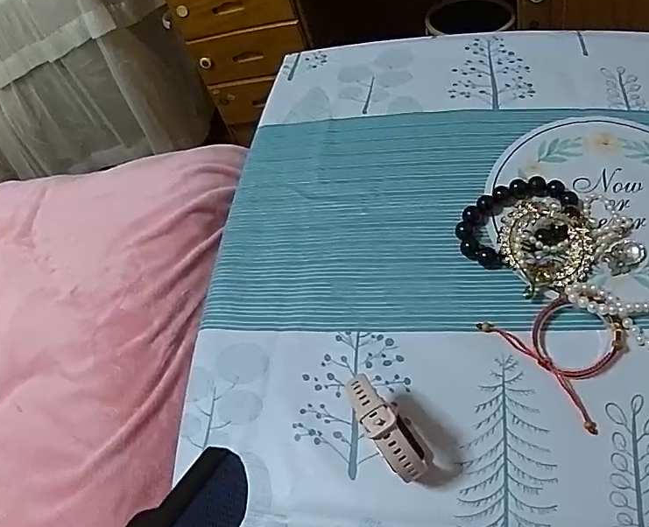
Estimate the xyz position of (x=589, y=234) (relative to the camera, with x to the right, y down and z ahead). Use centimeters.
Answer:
(19.6, -2.4, 36.8)

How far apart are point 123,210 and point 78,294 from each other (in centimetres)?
13.8

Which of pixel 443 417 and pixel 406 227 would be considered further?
pixel 406 227

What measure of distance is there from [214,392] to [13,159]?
5.316ft

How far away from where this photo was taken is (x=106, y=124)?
145.3 cm

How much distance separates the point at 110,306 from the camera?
2.188ft

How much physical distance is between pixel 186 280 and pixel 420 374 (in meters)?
0.40

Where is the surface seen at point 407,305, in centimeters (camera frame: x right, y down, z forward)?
(6.0, 3.1, 39.0)

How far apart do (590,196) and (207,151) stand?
1.848 ft

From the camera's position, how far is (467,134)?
1.533 feet

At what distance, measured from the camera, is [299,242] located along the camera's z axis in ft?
1.49

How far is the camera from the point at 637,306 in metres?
0.33

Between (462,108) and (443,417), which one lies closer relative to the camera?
(443,417)

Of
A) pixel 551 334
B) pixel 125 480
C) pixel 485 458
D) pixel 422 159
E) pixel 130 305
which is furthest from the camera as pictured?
pixel 130 305

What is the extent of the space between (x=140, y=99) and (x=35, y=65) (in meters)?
0.36

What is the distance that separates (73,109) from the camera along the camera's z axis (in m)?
1.42

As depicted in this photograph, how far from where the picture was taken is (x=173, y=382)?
61.3 cm

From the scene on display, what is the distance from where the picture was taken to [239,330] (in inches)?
16.74

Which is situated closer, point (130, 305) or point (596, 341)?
point (596, 341)

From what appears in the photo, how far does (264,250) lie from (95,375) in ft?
1.05

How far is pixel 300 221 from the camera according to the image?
1.532 ft

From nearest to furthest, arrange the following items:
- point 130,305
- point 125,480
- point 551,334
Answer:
point 551,334
point 125,480
point 130,305

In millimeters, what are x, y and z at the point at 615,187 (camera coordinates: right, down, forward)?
(232, -66, 391)
